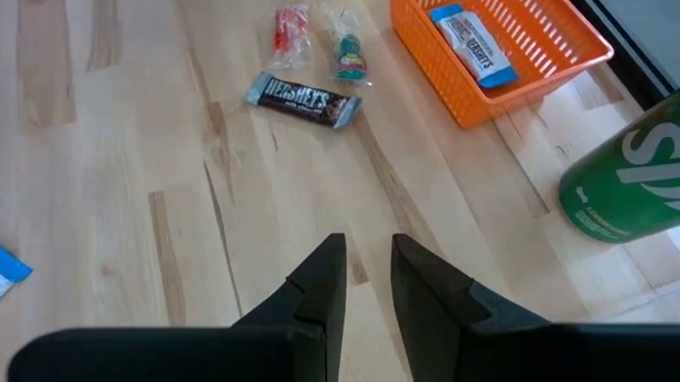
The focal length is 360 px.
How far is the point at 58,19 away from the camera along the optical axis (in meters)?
0.33

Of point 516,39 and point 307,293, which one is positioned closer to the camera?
point 307,293

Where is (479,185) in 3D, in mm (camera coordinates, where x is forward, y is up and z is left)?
(273, 4, -105)

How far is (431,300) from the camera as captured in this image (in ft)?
0.24

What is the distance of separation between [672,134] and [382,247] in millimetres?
168

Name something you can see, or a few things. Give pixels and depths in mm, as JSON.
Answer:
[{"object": "orange basket", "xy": [511, 50], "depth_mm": 321}, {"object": "soda can", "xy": [646, 177], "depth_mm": 192}]

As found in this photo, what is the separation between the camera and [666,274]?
250mm

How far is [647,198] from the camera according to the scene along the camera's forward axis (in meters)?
0.20

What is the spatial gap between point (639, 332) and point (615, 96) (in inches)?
14.03

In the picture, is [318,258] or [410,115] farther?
[410,115]

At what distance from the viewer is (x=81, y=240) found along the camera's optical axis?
0.25 meters

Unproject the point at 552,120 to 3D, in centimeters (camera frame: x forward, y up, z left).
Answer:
(29.8, 5.8, -17.5)

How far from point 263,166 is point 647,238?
0.938 ft

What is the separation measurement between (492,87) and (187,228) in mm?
264

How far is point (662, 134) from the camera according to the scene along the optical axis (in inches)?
7.06

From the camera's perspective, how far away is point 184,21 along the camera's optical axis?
1.079 feet

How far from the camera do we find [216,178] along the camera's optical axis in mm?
270

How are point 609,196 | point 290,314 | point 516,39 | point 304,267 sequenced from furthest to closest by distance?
point 516,39 > point 609,196 > point 304,267 > point 290,314
